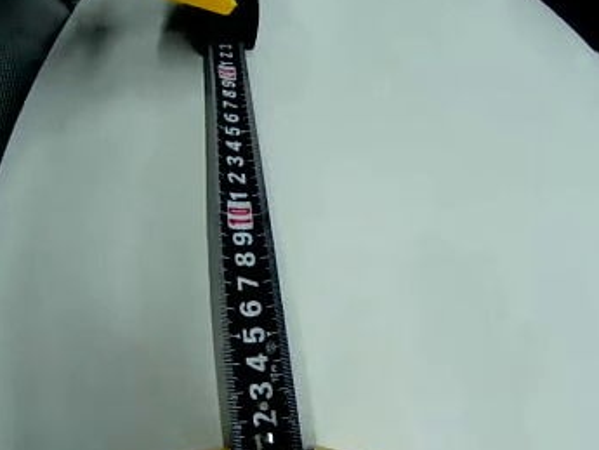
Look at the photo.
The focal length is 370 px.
Q: I'd like the distance from the camera to the point at (334, 19). No need to be exact.
A: The point at (334, 19) sits about 26 cm away.
Q: in the picture how much farther away the point at (198, 65) is than the point at (365, 259)
No need to be exact.
A: Approximately 6 cm.
Q: distance from camera to the point at (169, 240)? No need to be exact.
A: The camera is 16 cm from the point at (169, 240).
Q: What depth would a depth sensor at the camera report for the point at (316, 251)? No need to be exact.
A: I'd estimate 16 cm.
Q: The point at (276, 65) closer than the point at (146, 304)?
A: nope
Q: Please compute the straight-line distance between the point at (334, 19) and the point at (146, 304). No need to be exact.
A: 24 cm
Q: how far away is the point at (198, 65) from the point at (276, 65)
No need to be exact.
A: Estimated: 5 cm.
